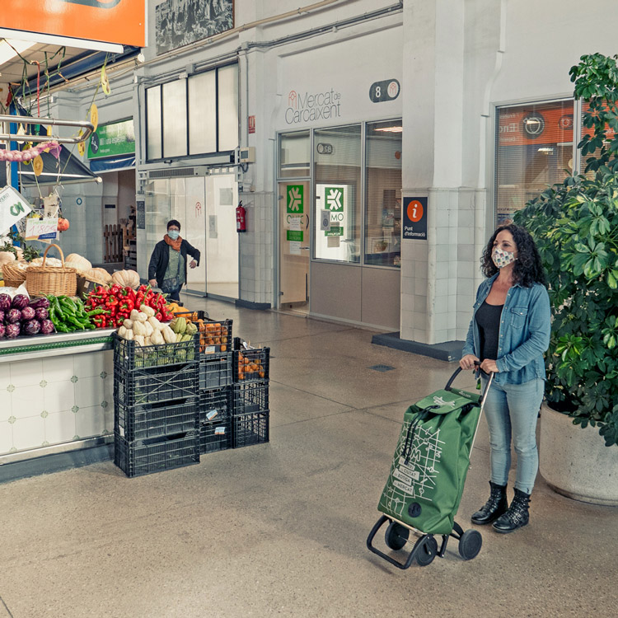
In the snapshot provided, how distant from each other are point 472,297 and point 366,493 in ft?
17.0

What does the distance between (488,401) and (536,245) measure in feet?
3.63

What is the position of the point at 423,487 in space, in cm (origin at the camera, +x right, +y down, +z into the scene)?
(58, 90, 368)

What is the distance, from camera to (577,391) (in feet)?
15.4

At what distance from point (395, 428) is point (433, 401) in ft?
8.30

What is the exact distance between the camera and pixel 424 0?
9.12 m

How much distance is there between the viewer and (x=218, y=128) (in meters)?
14.1

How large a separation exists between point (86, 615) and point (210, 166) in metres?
11.7

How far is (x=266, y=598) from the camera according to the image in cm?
353

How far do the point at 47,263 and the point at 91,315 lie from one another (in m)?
1.88

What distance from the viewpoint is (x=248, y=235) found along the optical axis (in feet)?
43.6

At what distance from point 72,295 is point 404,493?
12.2 ft

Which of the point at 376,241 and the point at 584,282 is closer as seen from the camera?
the point at 584,282

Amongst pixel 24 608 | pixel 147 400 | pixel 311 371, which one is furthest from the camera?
pixel 311 371

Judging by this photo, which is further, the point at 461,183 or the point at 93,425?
the point at 461,183

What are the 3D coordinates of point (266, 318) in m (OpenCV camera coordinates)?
(-0.71, 0.16, 12.19)

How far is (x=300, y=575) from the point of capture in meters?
3.76

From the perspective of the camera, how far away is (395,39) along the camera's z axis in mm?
10352

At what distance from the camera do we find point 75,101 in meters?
21.5

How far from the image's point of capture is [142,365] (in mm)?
5102

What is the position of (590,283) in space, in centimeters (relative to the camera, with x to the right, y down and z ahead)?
(171, -16, 443)

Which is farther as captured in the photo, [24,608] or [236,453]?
[236,453]

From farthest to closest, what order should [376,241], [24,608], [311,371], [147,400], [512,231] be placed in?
[376,241]
[311,371]
[147,400]
[512,231]
[24,608]
